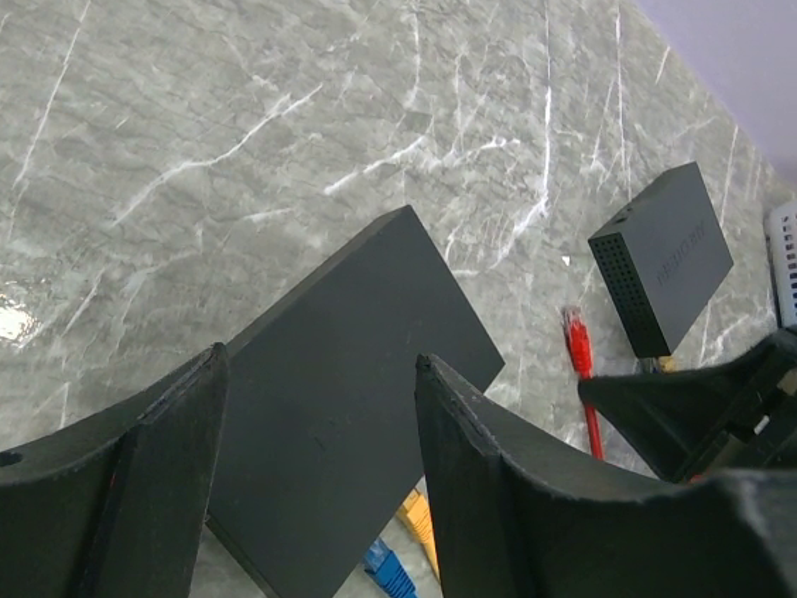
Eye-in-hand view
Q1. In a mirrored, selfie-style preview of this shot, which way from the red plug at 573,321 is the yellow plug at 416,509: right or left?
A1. right

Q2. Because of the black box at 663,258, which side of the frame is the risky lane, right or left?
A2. right

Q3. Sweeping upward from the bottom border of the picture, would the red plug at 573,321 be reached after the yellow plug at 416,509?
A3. yes

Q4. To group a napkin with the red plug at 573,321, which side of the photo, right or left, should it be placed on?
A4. right

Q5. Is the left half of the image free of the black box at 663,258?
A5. yes

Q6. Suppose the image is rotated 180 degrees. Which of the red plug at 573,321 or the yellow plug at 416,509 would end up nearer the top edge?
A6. the yellow plug

